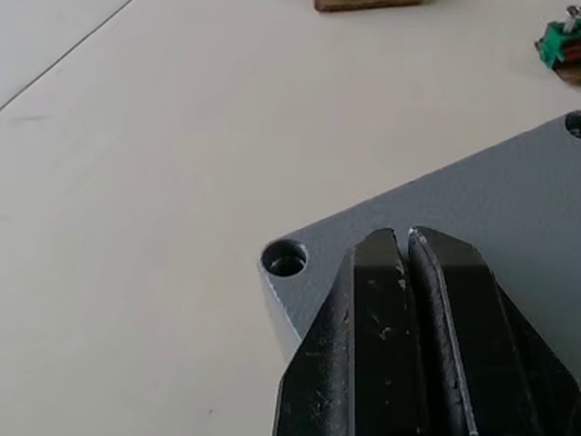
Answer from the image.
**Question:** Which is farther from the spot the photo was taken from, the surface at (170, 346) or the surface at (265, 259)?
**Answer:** The surface at (170, 346)

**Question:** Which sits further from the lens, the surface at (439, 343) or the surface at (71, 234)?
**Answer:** The surface at (71, 234)

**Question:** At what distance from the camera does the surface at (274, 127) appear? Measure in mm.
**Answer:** 206 millimeters

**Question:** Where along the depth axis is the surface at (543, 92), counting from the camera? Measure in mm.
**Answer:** 205 millimeters

